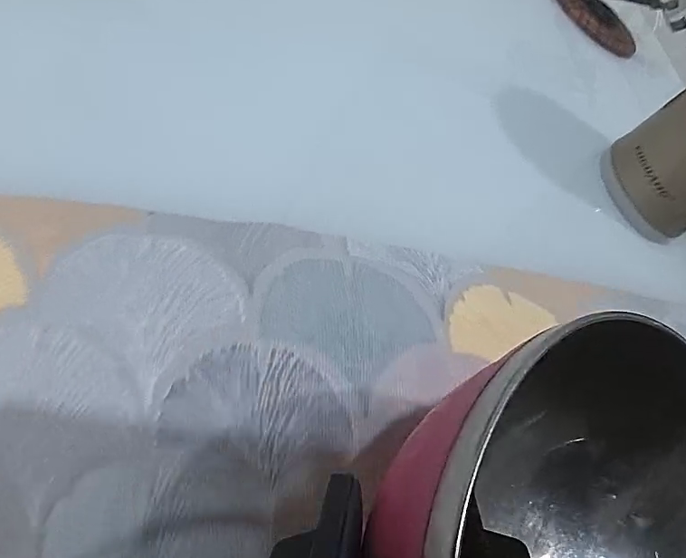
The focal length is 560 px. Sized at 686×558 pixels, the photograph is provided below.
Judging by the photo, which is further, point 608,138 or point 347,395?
point 608,138

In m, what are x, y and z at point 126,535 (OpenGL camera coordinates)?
(-0.057, -0.063, -0.122)

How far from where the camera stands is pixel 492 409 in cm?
8.9

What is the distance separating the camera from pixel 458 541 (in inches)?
2.99

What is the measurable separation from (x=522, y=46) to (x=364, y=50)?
0.135 meters

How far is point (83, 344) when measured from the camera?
140mm

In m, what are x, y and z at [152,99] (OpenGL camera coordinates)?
(-0.073, 0.069, -0.196)

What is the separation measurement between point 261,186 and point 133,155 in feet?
0.155

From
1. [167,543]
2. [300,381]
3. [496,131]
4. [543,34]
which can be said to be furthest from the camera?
[543,34]

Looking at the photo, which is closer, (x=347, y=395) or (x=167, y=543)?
(x=167, y=543)

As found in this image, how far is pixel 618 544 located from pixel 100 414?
0.151m

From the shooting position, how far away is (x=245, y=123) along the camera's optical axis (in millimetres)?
208

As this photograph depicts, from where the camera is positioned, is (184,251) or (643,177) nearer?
(184,251)

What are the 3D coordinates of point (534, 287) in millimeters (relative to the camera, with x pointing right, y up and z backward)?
(76, -2, -214)

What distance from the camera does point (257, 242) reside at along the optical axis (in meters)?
0.176

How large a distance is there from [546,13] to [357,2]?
7.38 inches

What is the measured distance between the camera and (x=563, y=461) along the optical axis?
0.454 feet

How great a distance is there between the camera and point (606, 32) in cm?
40.0

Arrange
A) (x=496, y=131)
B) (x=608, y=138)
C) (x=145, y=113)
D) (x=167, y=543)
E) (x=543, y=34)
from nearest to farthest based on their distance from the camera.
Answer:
1. (x=167, y=543)
2. (x=145, y=113)
3. (x=496, y=131)
4. (x=608, y=138)
5. (x=543, y=34)

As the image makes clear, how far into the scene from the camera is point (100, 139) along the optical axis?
0.179m

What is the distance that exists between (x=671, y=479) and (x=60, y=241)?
0.634ft

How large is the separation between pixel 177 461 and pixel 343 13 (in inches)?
9.12

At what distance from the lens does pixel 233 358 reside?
0.508 feet
